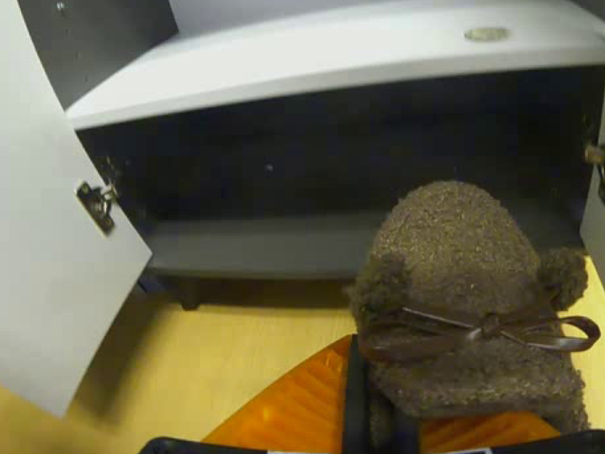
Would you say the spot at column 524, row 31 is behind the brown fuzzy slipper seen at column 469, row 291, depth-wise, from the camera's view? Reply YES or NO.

YES

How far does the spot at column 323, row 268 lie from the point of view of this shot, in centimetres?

approximately 39.3 cm

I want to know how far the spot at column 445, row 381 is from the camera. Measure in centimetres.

approximately 10.6 cm

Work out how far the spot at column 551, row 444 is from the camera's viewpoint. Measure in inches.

approximately 2.6 in

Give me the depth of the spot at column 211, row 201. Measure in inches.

approximately 20.3 in

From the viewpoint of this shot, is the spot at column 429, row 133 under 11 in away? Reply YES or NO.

NO

